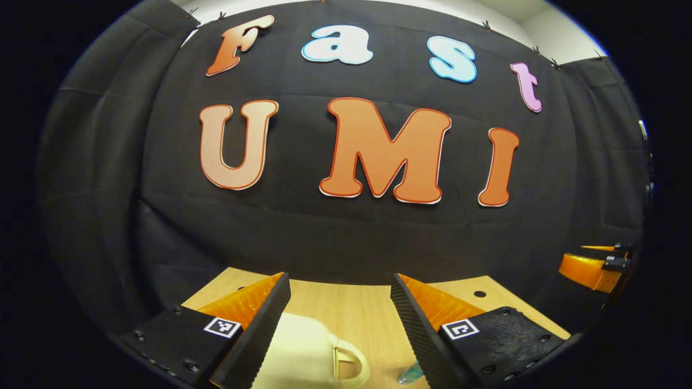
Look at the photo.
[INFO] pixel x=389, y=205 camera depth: 0.638 meters
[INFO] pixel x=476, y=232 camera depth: 0.605 meters
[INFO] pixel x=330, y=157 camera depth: 0.602 meters
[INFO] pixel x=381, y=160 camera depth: 0.596 meters
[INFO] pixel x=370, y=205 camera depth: 0.642 meters
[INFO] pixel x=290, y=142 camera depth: 0.591 meters
